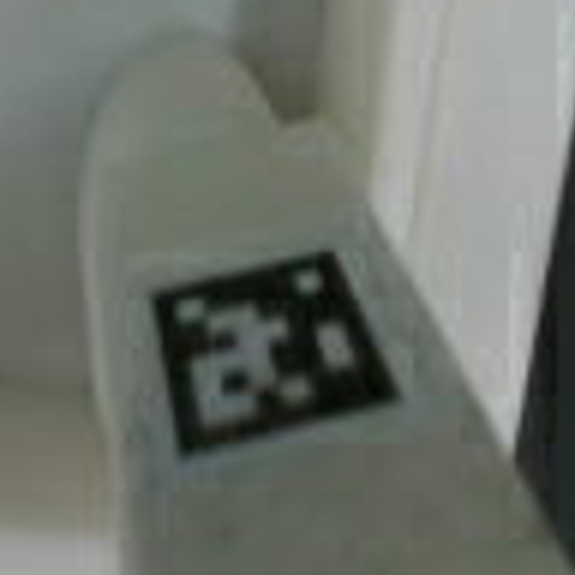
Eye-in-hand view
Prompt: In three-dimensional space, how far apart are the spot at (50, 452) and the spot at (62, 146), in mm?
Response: Around 26 mm

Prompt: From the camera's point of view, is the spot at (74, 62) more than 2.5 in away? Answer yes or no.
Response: Yes

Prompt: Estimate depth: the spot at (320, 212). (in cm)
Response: Around 10.9 cm

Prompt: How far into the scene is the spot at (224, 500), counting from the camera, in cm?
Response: Around 8.0 cm

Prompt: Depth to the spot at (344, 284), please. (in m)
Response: Around 0.100 m

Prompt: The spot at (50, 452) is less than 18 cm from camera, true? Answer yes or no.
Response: Yes

